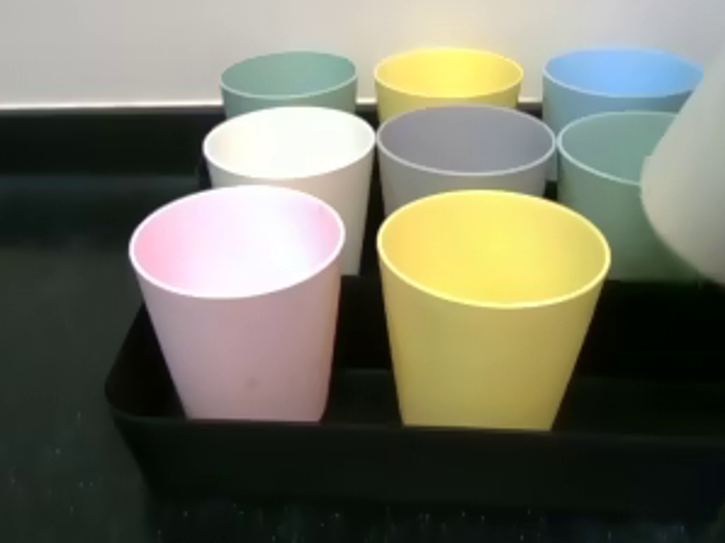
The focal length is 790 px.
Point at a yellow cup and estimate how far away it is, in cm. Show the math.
Location: (495, 259)
Edge pixels: (493, 193), (493, 427)
Size in pixels = 427 - 193 = 234 px
Physical size ≈ 8.3 cm
Distance from the camera = focal length · physical size / size in pixels = 790 · 8.3 / 234 = 28.0 cm
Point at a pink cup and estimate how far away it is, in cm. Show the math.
Location: (237, 249)
Edge pixels: (231, 416), (238, 187)
Size in pixels = √((238 - 231)² + (416 - 187)²) = 229 px
Physical size ≈ 8.4 cm
Distance from the camera = focal length · physical size / size in pixels = 790 · 8.4 / 229 = 29.0 cm
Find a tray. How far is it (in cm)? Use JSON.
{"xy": [723, 402], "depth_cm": 31.2}
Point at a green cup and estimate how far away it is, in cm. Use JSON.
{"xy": [609, 140], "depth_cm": 33.6}
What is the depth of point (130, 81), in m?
0.50
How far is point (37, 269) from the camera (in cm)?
43.9
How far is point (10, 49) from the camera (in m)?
0.50
